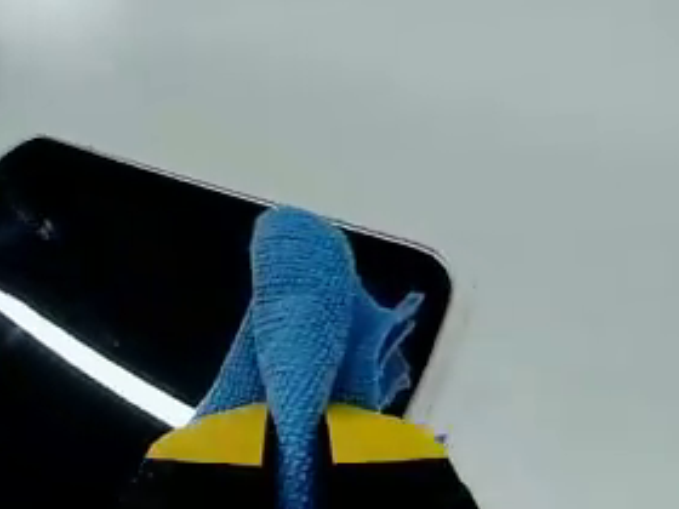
In this image, the depth of the cloth @ 301,318 is roughly 114 mm.
The distance from the point at 534,144 to the cloth @ 301,318 is 141 mm.
Between the point at 394,333 and the point at 42,311, the greater distance from the camera belongs to the point at 42,311.
Seen from the camera, the point at 6,163 lies at a depth of 216 mm.
The point at 221,149 and the point at 316,347 differ in depth, and the closer of them is the point at 316,347.
